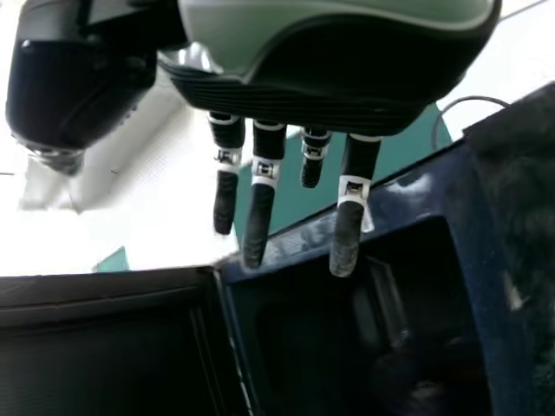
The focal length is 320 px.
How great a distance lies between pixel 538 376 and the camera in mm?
108
